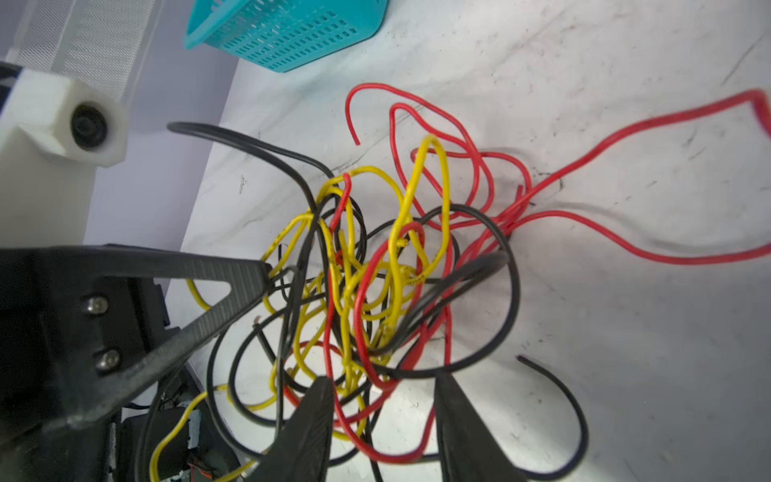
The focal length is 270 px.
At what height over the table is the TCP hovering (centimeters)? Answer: 7.8
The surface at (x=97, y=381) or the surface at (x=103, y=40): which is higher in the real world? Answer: surface at (x=103, y=40)
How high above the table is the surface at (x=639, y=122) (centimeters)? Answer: 0.0
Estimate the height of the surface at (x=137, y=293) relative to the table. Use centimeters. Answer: 12.7
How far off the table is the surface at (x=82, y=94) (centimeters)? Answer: 16.1
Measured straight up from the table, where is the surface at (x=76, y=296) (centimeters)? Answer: 14.7
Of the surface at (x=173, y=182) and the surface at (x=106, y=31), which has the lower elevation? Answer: surface at (x=173, y=182)
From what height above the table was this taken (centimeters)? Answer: 16.1
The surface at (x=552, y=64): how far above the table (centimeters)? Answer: 0.0
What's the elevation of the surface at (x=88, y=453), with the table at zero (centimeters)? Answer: 9.9
